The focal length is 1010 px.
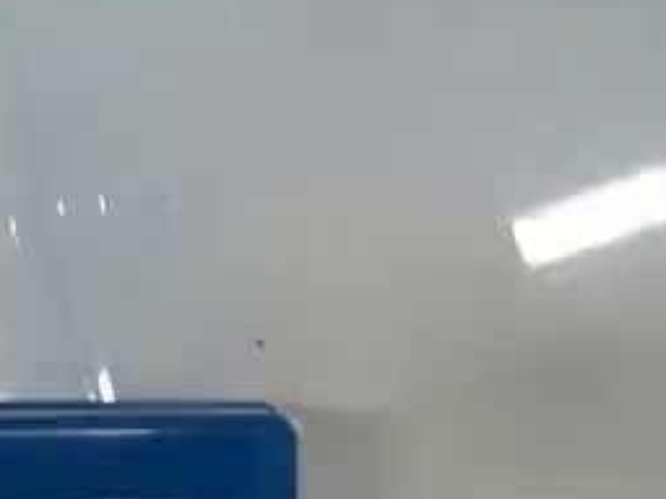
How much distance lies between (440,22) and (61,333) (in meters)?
0.084

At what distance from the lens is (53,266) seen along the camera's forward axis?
173 millimetres

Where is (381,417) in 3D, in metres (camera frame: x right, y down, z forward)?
(0.008, 0.028, 0.169)

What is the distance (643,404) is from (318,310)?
0.054 metres

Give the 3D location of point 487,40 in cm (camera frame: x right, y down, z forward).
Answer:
(2.5, -3.4, 18.1)

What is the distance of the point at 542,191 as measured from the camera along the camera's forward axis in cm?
17.6

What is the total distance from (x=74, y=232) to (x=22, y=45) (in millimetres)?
36

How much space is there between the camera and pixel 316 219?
0.574 ft

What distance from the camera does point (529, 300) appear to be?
0.172 metres

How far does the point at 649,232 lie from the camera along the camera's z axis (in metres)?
0.174

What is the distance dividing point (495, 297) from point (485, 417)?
2.0cm

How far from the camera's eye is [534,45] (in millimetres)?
180

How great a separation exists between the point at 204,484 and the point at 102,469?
1.3cm

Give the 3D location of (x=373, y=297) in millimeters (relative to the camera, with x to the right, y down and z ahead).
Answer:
(6, 8, 173)

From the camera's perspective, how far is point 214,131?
7.01 inches

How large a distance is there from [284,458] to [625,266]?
0.072 m

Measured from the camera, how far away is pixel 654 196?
17.5 cm

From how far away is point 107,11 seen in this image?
7.18 inches
